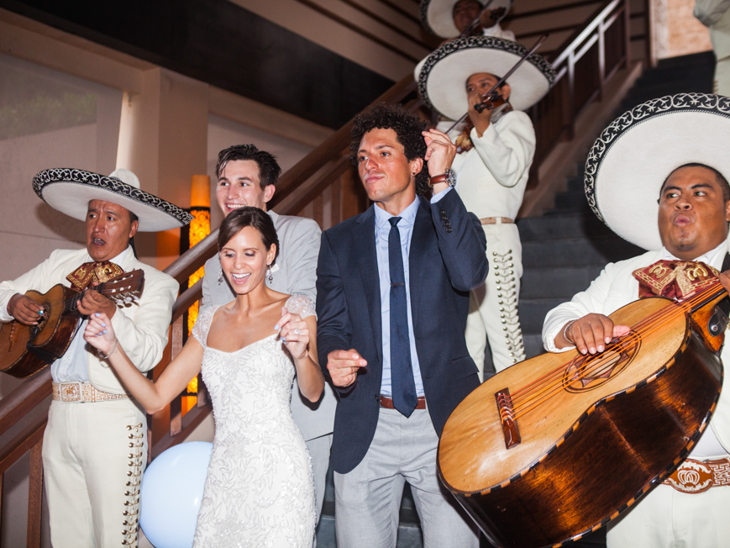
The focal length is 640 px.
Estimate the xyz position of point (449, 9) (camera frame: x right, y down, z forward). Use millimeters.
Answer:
(667, -2101, 5117)

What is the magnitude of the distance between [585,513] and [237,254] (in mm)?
1299

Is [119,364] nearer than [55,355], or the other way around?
[119,364]

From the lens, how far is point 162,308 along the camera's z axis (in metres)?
2.57

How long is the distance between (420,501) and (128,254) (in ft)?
5.31

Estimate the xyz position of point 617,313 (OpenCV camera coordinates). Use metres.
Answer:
(0.71, 0.11, 1.82)

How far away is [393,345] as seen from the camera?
1.89 m

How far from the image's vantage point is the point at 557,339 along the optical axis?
72.0 inches

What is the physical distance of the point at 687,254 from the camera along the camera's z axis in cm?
187

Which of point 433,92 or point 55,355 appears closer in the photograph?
point 55,355

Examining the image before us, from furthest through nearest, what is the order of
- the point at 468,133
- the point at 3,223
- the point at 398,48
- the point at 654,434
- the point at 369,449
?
the point at 398,48
the point at 3,223
the point at 468,133
the point at 369,449
the point at 654,434

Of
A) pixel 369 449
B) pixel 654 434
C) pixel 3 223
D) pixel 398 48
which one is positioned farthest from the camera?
pixel 398 48

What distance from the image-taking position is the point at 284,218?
8.53 ft

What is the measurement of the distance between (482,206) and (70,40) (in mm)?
2966

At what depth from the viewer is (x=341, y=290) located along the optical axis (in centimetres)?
201

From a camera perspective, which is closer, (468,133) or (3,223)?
(468,133)

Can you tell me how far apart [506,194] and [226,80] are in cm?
279

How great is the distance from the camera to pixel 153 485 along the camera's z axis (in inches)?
92.9

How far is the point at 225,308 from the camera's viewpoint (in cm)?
229

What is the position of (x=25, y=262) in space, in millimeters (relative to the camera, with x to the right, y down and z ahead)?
(-2302, -77, 4309)

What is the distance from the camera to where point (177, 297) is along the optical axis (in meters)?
2.90

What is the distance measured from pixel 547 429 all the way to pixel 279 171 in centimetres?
169

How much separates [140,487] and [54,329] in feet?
2.27
